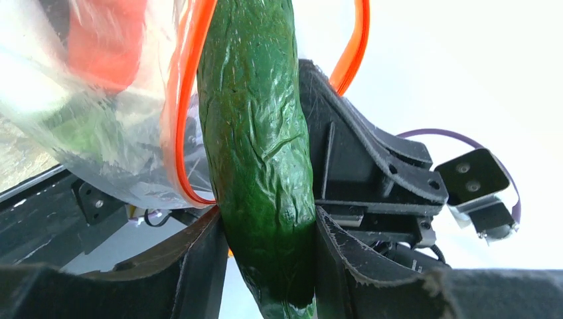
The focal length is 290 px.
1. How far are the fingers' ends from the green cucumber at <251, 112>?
I estimate 6.0 centimetres.
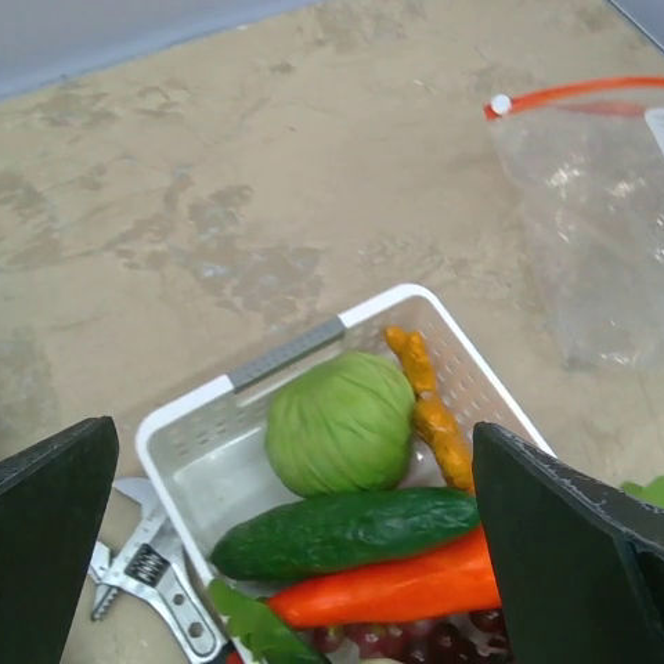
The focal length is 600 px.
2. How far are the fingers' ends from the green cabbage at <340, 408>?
I estimate 19.6 centimetres.
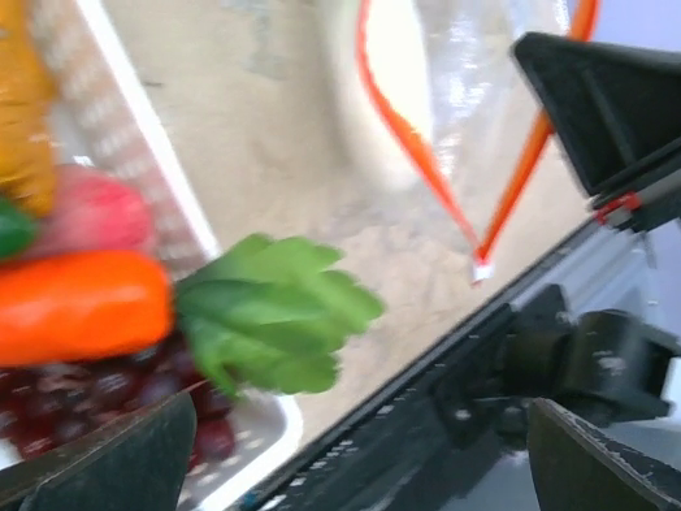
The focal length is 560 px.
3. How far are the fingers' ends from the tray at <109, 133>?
I estimate 20.7 centimetres.
